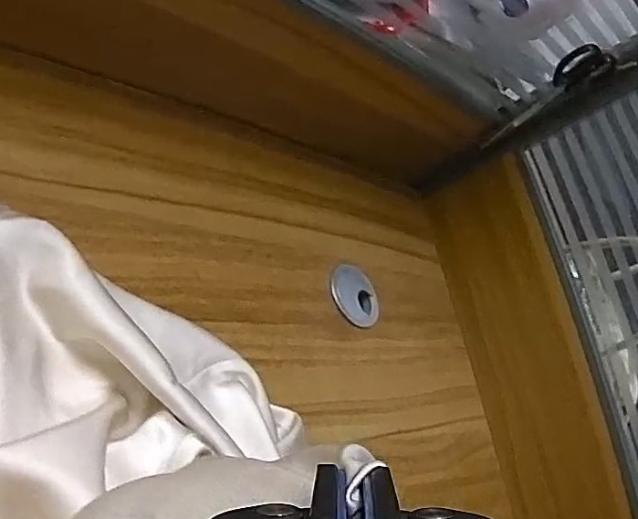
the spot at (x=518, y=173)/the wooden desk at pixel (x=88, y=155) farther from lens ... The spot at (x=518, y=173)
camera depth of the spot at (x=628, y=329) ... 55.8 cm
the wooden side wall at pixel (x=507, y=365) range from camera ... 61.7 cm
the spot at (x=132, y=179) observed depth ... 42.9 cm
